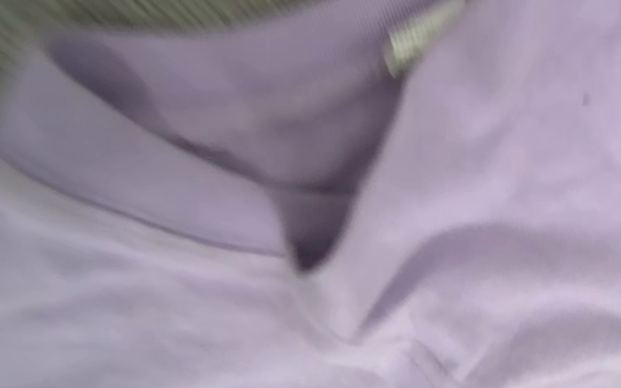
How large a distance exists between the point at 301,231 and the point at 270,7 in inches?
2.32

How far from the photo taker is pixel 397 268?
6.21 inches

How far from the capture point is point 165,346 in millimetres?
149

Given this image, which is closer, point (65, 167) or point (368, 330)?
point (65, 167)

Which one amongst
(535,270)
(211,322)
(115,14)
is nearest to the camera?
(115,14)

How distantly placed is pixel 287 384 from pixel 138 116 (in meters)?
0.087

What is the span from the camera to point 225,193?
14.1 cm

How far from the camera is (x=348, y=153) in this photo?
145 mm

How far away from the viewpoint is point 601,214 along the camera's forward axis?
0.558 feet

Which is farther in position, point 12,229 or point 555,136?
point 555,136

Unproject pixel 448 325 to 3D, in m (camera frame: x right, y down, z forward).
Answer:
(0.051, 0.046, 0.168)

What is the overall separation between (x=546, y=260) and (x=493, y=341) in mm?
37

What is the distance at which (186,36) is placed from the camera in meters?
0.130

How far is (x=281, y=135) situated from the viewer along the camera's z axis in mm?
140

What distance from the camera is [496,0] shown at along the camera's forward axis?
5.49 inches

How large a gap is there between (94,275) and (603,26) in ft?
0.570

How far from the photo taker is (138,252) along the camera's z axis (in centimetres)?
14.1

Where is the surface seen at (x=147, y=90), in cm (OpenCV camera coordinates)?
(-3.7, -2.3, 13.1)

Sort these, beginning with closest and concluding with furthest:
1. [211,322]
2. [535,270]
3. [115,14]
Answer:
[115,14], [211,322], [535,270]

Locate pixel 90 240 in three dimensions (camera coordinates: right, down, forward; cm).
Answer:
(-5.0, 1.1, 13.8)

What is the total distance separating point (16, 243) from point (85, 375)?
37 mm

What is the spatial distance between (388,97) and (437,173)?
0.096 feet

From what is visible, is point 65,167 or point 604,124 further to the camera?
point 604,124
